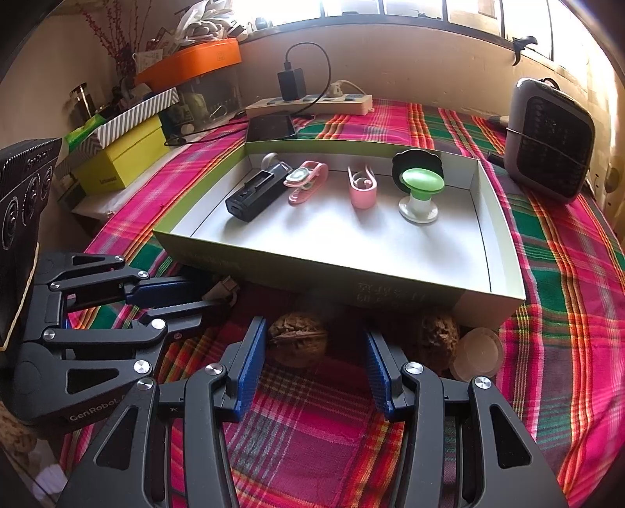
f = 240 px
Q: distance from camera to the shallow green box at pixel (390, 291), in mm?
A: Approx. 110 millimetres.
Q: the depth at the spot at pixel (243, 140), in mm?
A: Approx. 342 millimetres.
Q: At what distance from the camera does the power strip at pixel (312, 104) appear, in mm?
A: Approx. 367 millimetres.
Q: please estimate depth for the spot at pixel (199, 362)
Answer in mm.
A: Approx. 124 millimetres.
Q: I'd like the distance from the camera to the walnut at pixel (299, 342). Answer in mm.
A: Approx. 106 millimetres.
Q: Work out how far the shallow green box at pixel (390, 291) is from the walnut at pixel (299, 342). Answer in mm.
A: Approx. 49 millimetres.
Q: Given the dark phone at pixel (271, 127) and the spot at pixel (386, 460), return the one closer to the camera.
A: The spot at pixel (386, 460).
